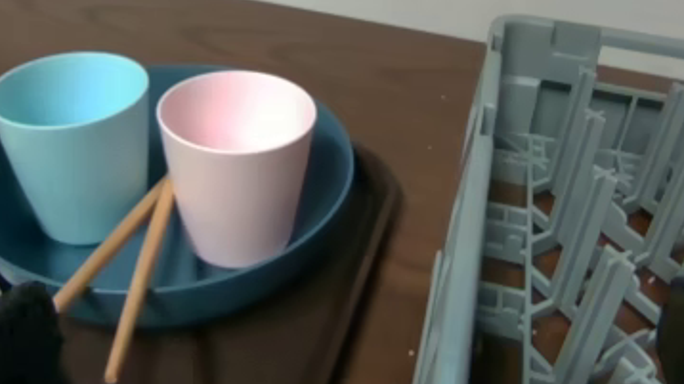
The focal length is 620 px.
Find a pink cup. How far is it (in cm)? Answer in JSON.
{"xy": [237, 113], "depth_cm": 32.7}
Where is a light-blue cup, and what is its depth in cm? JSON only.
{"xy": [67, 104], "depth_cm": 33.2}
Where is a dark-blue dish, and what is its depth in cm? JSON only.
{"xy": [199, 291], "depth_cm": 26.6}
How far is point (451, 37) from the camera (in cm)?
60.6
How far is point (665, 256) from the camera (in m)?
0.336
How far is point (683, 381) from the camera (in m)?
0.089
